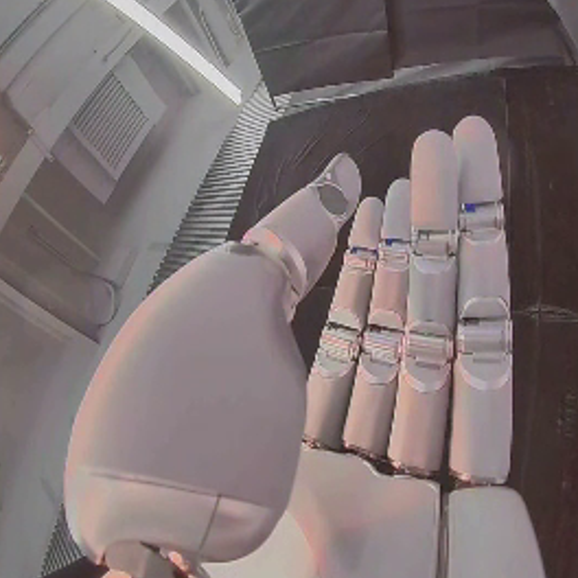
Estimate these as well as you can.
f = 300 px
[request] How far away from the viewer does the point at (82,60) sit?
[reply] 119.6 cm
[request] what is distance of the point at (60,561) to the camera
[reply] 82.7 cm
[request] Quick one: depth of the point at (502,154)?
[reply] 70.9 cm
